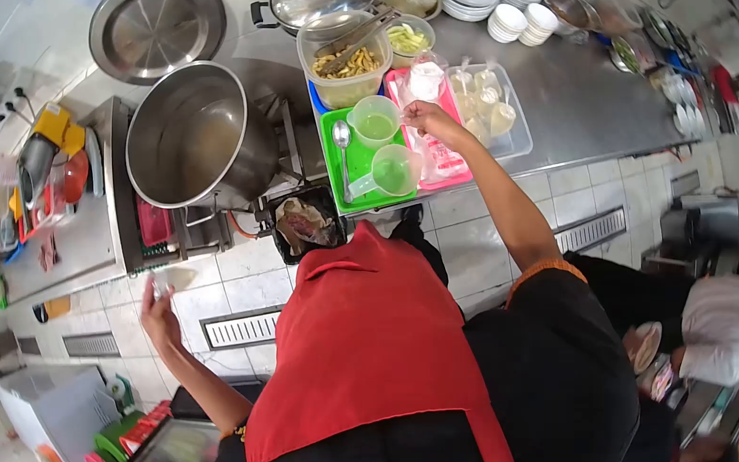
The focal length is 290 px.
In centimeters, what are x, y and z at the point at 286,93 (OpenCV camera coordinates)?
(-33.9, -57.0, 107.6)

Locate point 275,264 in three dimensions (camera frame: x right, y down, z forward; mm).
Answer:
(-514, 184, 1536)

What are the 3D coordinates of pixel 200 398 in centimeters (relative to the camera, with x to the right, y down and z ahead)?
(-29.8, 29.8, 38.9)

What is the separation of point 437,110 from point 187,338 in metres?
1.91

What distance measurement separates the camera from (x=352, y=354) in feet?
0.87

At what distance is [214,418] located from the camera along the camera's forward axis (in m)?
0.39

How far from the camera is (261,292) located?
151.6 centimetres

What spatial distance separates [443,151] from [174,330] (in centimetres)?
66.8

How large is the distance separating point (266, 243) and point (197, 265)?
1.520 feet

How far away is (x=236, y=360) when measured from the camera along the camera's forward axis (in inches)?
57.83

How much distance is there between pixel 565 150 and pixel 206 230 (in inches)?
61.10

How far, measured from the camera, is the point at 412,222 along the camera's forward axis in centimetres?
136.6

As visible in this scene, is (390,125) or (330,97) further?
(390,125)

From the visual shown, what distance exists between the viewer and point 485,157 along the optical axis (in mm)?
446

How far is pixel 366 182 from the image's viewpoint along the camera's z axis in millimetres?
545

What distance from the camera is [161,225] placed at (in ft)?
3.04

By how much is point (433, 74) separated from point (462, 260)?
3.977 ft

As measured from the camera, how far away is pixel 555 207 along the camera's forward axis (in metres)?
1.56

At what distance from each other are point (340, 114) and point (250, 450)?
2.022 ft
